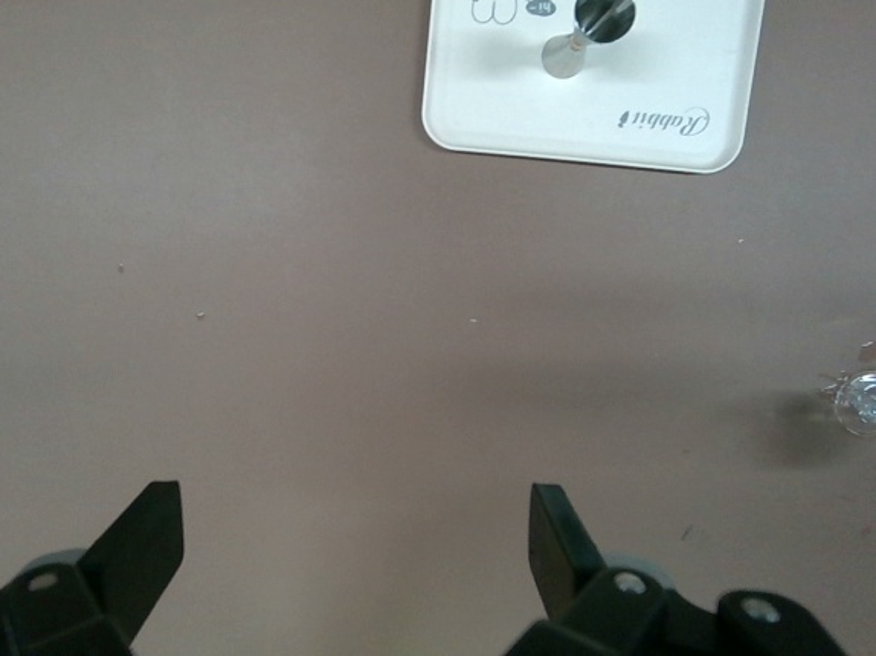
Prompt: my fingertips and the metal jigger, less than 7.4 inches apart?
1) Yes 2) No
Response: 2)

